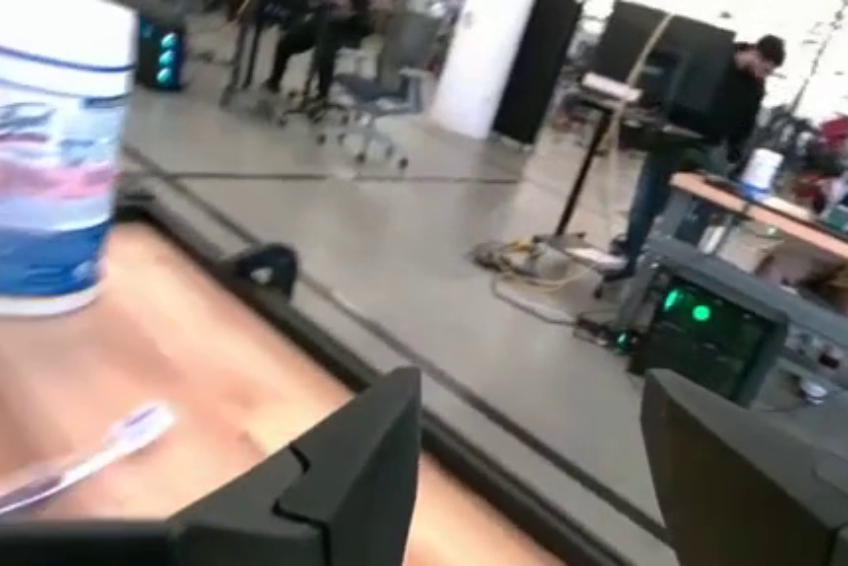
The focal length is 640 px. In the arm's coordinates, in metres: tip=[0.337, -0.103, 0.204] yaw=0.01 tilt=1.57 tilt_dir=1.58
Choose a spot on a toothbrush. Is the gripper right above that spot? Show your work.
Toothbrush: pixel (148, 421)
Spot straight below the gripper: below the picture
Gap right in the picture ≈ -0.154 m
Gap up in the picture ≈ 0.242 m
Picture right, in the arm's axes = (cos(yaw), sin(yaw)) = (cos(0.01), sin(0.01)) = (1.000, 0.010)
Picture up, in the arm's axes = (-sin(yaw), cos(yaw)) = (-0.010, 1.000)
Move = gap right * picture right + gap up * picture up = -0.154 * (1.000, 0.010) + 0.242 * (-0.010, 1.000) = (-0.156, 0.240) m
New position = tip + move = (0.337, -0.103) + (-0.156, 0.240) = (0.181, 0.137) m
Length of the move = sqrt((-0.156)^2 + 0.240^2) = 0.286 m
Lined up (within 0.02 m)? 0.286 >= 0.02, so no
